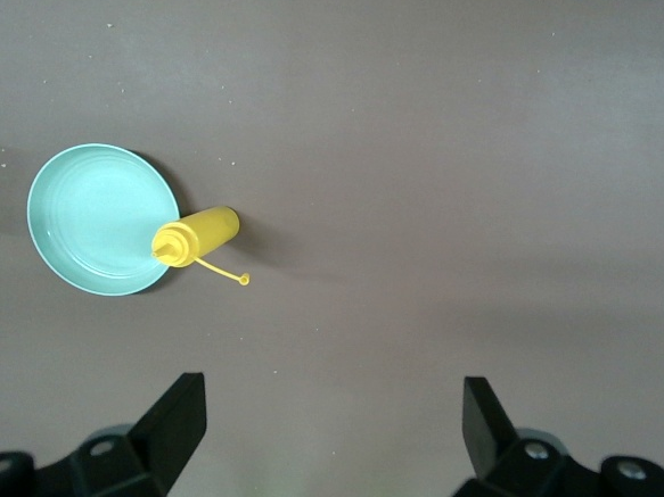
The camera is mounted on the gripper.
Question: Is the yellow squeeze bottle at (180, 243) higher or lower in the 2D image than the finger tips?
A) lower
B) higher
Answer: B

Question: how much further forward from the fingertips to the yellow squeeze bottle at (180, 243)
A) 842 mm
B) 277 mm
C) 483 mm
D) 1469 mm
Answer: B

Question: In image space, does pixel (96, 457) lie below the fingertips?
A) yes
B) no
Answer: A

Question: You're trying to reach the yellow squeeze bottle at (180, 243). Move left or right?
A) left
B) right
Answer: A

